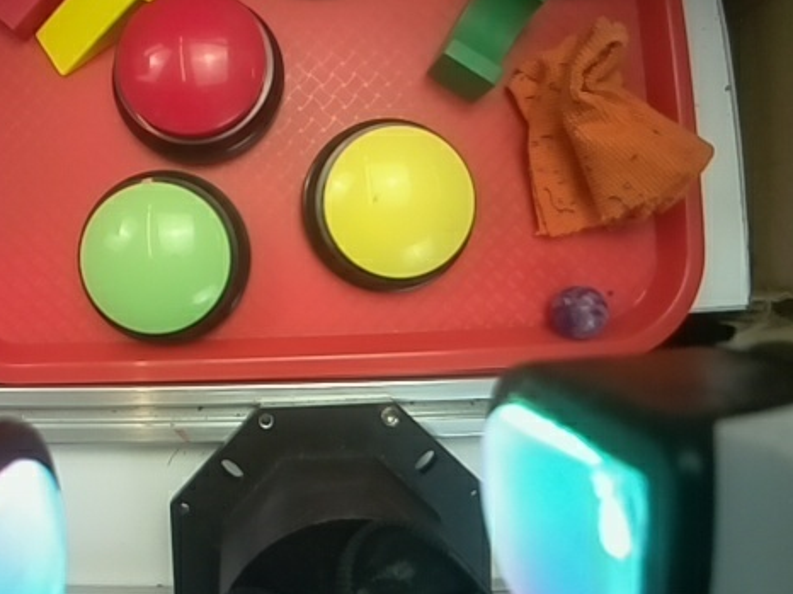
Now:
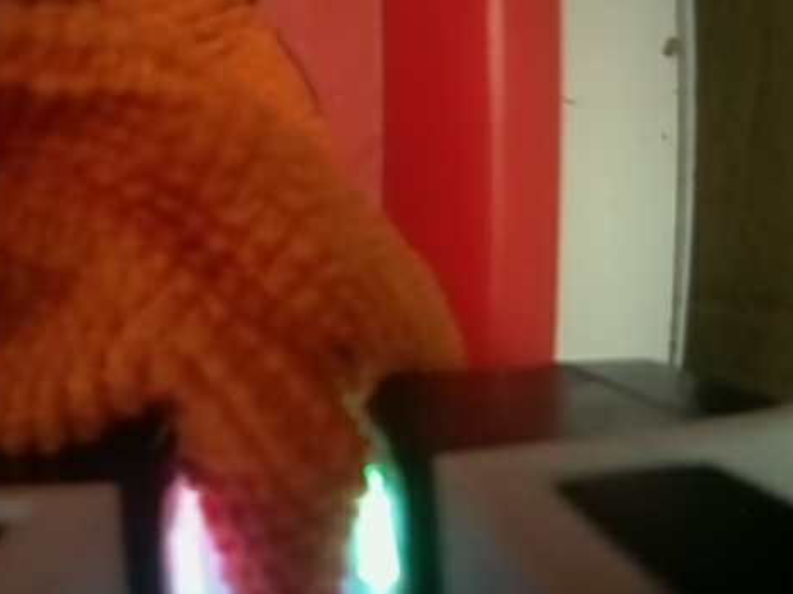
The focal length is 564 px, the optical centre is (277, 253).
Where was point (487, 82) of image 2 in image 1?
[678, 95]
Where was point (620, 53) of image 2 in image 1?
[716, 86]
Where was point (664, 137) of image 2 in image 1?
[735, 110]
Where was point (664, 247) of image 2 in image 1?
[740, 145]
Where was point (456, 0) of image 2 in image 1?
[668, 77]
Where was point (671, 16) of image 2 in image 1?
[733, 73]
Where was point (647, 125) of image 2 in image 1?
[728, 107]
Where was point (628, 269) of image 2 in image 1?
[728, 151]
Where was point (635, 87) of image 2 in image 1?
[723, 96]
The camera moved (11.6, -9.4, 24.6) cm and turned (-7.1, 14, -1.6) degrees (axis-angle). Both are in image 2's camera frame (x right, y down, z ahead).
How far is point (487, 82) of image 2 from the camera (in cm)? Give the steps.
Match in image 1: (678, 95)
Lens distortion: too large to triangulate
Depth by eye: about 6.8 cm
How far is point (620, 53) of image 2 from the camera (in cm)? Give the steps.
Match in image 1: (716, 86)
Lens distortion: too large to triangulate
Depth by eye: about 9.3 cm
